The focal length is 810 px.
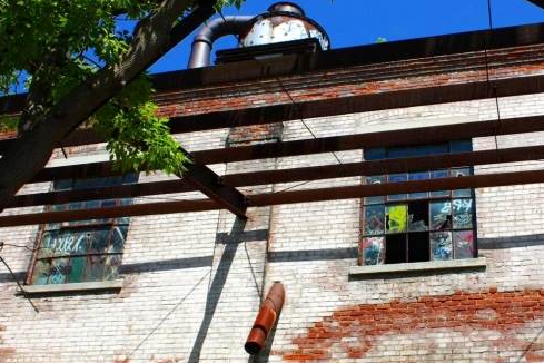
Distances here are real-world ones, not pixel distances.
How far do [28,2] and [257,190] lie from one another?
456 cm

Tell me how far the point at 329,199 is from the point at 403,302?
1.43m

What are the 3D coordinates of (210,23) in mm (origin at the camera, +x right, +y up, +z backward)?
(-1337, 3454, -18144)

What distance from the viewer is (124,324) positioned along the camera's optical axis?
33.2 ft

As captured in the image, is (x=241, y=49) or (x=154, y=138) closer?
(x=154, y=138)

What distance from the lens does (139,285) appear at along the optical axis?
1037cm

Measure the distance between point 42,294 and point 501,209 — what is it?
591 centimetres

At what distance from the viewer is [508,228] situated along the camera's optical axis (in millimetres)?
9231

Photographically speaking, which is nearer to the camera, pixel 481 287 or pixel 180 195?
pixel 481 287

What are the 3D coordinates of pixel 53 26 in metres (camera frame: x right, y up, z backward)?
(-1.71, 1.22, -6.54)

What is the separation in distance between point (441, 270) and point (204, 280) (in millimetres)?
2921

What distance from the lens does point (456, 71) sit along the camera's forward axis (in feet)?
34.9

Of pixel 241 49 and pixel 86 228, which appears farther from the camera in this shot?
pixel 241 49

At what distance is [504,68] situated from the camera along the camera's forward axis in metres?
10.5

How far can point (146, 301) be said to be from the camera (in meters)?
10.2

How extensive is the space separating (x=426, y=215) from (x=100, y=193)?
153 inches

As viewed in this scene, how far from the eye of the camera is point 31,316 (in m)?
10.6

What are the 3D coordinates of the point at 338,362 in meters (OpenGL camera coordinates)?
(0.74, -2.01, -8.96)

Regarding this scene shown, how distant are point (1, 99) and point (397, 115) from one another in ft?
16.5

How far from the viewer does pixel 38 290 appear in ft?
34.9

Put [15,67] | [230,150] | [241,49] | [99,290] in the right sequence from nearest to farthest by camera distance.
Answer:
[15,67]
[230,150]
[99,290]
[241,49]

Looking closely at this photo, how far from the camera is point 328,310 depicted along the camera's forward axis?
935 cm

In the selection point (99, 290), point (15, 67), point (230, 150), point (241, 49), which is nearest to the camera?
point (15, 67)
